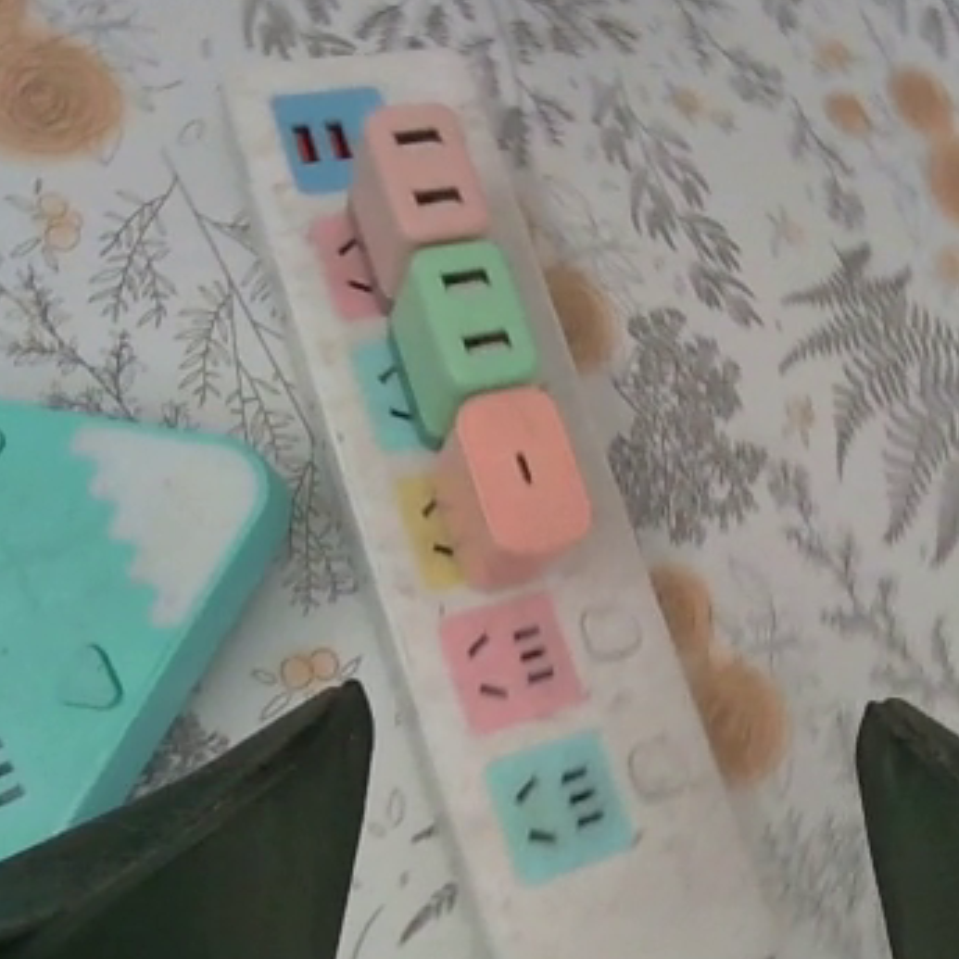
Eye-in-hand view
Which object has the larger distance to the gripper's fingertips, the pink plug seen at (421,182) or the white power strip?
The pink plug
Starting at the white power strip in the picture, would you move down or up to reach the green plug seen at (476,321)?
Up
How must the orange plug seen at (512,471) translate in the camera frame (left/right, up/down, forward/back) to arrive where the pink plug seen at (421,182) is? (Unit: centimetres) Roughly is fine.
Left by 2 centimeters, then up by 8 centimeters, then forward by 1 centimeter
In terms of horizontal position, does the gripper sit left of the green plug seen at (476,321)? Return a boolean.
False
